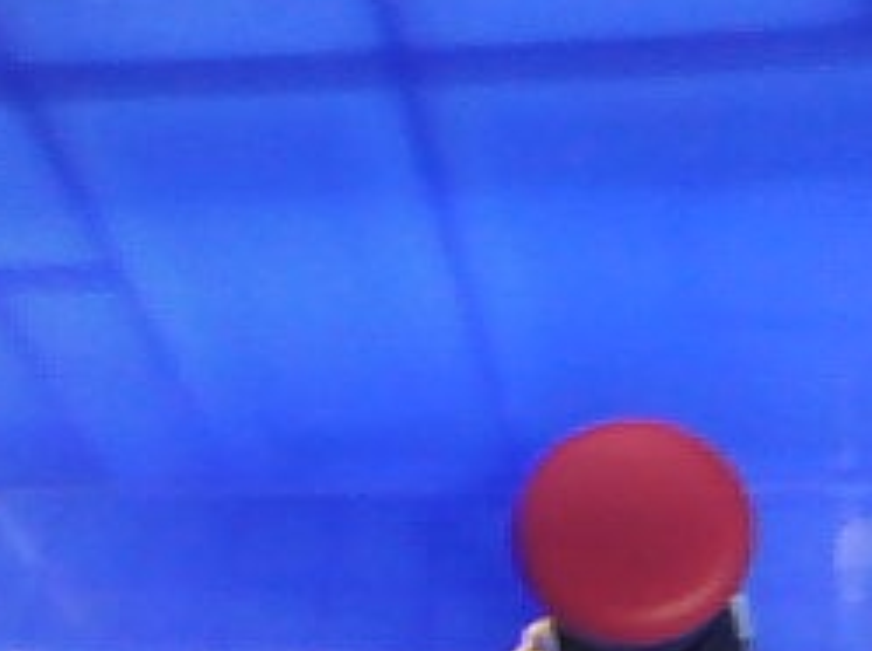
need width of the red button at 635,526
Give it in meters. The red button at 635,526: about 0.036 m.
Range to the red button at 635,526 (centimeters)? Somewhere near 26.2 cm.
